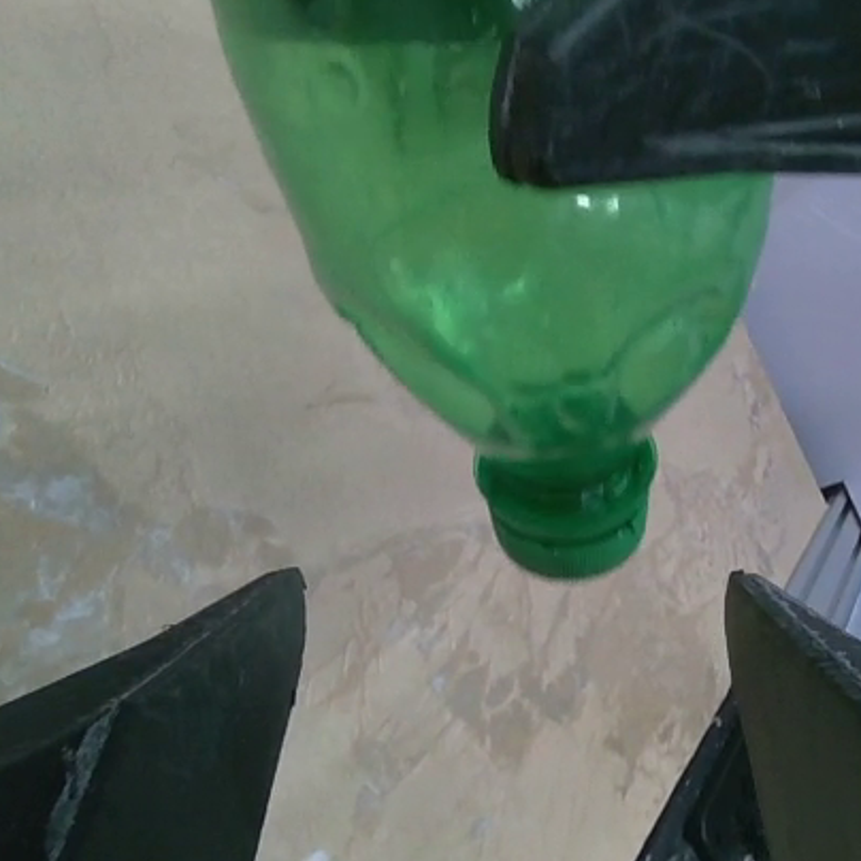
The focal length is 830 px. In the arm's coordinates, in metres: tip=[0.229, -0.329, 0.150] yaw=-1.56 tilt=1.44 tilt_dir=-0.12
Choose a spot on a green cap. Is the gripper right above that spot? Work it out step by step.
Green cap: at (570, 523)
Going straight down, the gripper lands at: (511, 597)
Gap right in the picture: about -0.007 m, ignoring height (the point only appears right of the landing spot because of the viewpoint)
Gap up in the picture: about 0.005 m
Picture right, in the arm's axes = (cos(yaw), sin(yaw)) = (cos(-1.56), sin(-1.56)) = (0.011, -1.000)
Picture up, in the arm's axes = (-sin(yaw), cos(yaw)) = (1.000, 0.011)
Move = gap right * picture right + gap up * picture up = -0.007 * (0.011, -1.000) + 0.005 * (1.000, 0.011) = (0.005, 0.007) m
Goal = tip + move = (0.229, -0.329) + (0.005, 0.007) = (0.234, -0.322) m
Length of the move = sqrt(0.005^2 + 0.007^2) = 0.009 m
Lined up (within 0.02 m)? 0.009 < 0.02, so yes
